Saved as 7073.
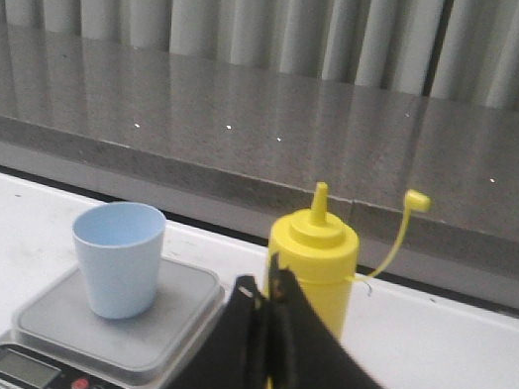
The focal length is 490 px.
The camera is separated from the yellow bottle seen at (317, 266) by 12.4 inches.
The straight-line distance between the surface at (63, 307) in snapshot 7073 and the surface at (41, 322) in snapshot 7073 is 0.9 inches.
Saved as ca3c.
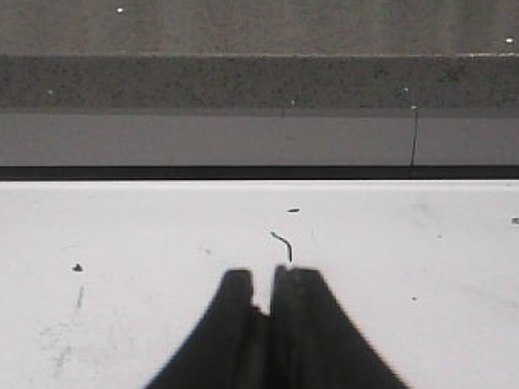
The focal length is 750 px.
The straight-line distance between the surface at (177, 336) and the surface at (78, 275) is 3.4 inches.
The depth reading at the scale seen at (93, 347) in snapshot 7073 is 15.7 inches.
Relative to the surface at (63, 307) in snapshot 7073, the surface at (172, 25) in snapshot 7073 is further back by 33.5 inches.
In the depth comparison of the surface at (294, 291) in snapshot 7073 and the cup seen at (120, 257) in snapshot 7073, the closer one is the surface at (294, 291) in snapshot 7073.
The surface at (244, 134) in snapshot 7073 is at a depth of 29.0 inches.
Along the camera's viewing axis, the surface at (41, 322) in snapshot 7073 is 16.5 inches out.
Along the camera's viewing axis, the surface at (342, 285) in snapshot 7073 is 12.9 inches out.
